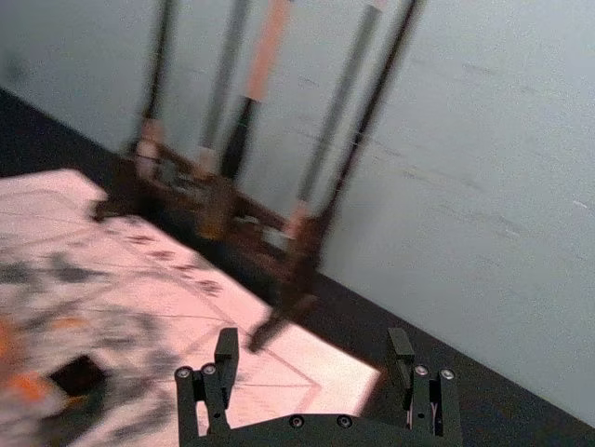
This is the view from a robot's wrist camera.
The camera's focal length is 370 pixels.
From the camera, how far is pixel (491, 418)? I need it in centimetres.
34.4 cm.
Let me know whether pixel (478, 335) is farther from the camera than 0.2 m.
Yes.
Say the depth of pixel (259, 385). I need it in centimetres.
30.1 cm.
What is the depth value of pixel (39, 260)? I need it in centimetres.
34.6 cm.
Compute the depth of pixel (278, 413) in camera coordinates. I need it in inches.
11.2 in.
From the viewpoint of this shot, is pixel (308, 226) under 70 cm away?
Yes.
